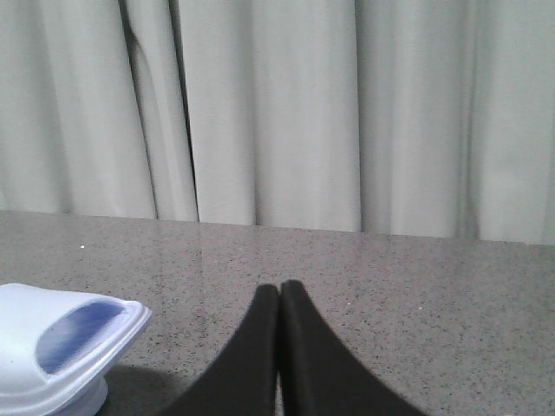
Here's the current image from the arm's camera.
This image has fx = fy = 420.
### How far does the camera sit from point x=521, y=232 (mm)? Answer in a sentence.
From the lens, point x=521, y=232 is about 607 mm away.

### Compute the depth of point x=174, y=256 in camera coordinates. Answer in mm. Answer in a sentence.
Looking through the camera, point x=174, y=256 is about 574 mm away.

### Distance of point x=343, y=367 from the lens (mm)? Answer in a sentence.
The scene depth at point x=343, y=367 is 73 mm.

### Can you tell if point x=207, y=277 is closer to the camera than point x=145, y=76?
yes

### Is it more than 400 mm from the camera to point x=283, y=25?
yes

